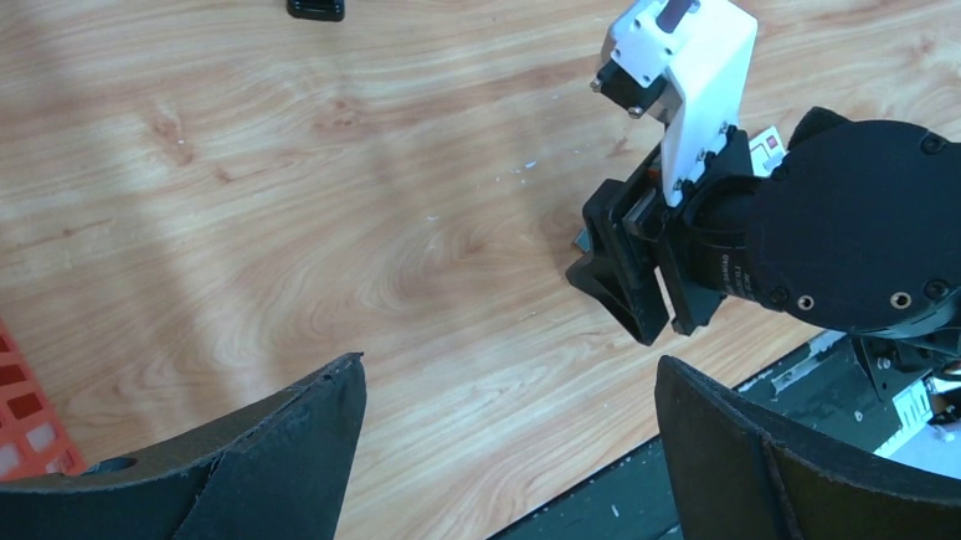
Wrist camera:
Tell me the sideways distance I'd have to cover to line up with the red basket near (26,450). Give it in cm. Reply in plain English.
In the left-right direction, the red basket near (26,450) is displaced from the claw by 18.5 centimetres left.
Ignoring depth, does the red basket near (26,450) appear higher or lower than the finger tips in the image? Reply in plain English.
The red basket near (26,450) is lower in the image.
